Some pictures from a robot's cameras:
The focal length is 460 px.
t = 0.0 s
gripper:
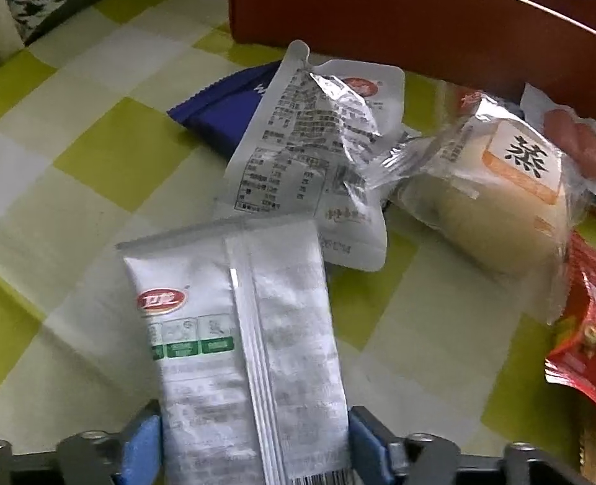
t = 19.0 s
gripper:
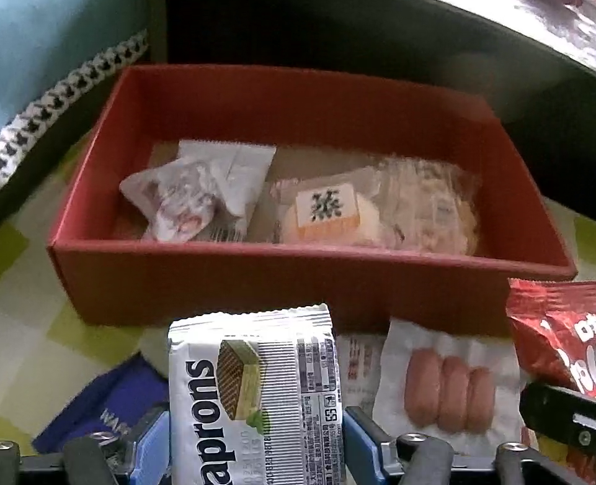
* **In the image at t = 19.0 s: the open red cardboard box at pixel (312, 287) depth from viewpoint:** 23 cm
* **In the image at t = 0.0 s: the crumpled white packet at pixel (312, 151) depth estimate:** 17 cm
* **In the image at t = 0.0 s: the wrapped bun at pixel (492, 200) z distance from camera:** 17 cm
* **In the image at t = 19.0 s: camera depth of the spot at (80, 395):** 21 cm
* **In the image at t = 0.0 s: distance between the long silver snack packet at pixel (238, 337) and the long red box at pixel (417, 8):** 19 cm
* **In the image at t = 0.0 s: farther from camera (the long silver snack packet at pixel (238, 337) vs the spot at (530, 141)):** the spot at (530, 141)
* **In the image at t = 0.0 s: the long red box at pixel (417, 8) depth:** 22 cm
